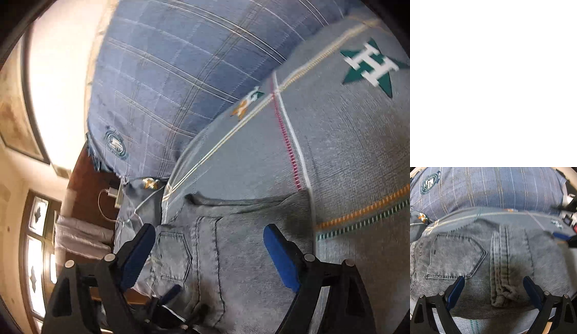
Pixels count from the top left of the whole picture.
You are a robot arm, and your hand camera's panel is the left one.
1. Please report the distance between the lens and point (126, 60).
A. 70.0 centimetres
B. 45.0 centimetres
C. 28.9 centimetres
C. 28.9 centimetres
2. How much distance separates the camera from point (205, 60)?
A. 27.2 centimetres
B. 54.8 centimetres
A. 27.2 centimetres
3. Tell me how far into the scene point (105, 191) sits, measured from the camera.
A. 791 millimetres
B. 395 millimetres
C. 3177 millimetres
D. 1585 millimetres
A. 791 millimetres
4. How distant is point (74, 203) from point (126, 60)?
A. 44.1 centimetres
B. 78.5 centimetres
B. 78.5 centimetres
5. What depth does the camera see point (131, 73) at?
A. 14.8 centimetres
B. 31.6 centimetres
B. 31.6 centimetres
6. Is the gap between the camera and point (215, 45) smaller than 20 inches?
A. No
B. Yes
B. Yes
